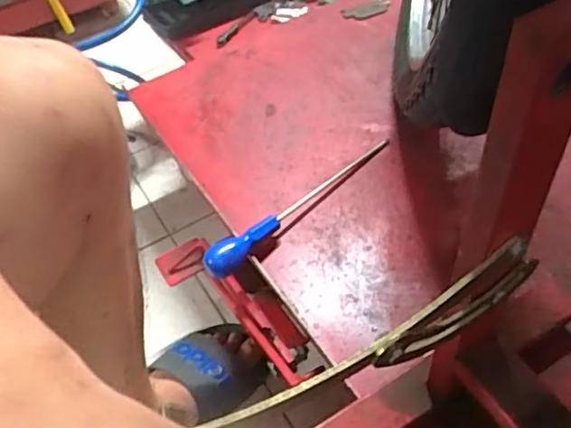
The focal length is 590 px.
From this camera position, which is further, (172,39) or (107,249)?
(172,39)

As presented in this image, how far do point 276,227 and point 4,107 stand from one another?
0.38 metres

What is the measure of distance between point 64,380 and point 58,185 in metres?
0.15

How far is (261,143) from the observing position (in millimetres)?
741

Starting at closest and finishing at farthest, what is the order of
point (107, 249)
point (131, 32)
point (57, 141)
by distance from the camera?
1. point (57, 141)
2. point (107, 249)
3. point (131, 32)

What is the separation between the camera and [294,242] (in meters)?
0.65

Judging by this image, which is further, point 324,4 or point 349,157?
point 324,4

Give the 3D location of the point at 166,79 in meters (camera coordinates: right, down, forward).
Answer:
(-0.168, -0.190, 0.843)

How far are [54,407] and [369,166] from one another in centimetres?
57.1

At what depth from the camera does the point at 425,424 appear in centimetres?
50.5

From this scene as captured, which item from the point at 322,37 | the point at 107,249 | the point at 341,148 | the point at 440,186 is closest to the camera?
the point at 107,249

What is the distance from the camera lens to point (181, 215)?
90.0cm

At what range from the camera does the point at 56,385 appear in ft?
0.56

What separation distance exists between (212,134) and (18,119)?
485mm

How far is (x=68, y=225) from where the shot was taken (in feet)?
1.06

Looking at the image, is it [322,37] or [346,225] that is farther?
[322,37]

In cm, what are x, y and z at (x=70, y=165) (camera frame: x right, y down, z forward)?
(-10.9, -2.5, 30.2)

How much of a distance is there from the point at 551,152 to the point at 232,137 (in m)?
0.50

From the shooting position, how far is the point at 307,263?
62.8cm

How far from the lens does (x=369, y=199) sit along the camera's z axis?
26.46 inches

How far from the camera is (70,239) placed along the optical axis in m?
0.33

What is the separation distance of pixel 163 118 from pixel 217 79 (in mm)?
97

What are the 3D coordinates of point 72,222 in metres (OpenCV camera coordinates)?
(-0.117, 0.005, 0.326)
